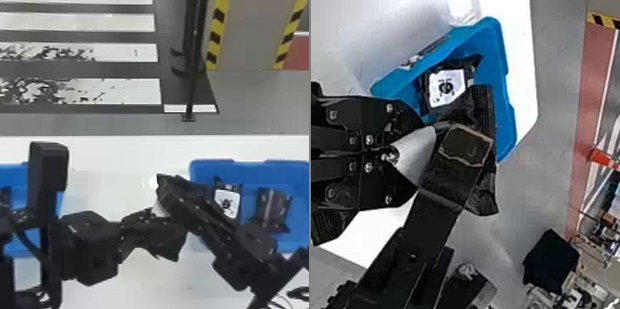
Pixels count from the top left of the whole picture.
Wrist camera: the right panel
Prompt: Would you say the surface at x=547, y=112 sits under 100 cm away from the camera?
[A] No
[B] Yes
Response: A

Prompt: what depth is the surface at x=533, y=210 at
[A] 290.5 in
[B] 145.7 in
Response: B

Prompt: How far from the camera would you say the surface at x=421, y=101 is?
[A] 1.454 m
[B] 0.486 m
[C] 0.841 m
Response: B

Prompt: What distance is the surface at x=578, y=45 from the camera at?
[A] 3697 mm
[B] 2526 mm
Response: B

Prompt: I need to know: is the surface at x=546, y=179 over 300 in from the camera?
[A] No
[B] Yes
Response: A

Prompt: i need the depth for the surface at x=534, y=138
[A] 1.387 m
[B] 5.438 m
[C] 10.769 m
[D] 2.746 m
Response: D

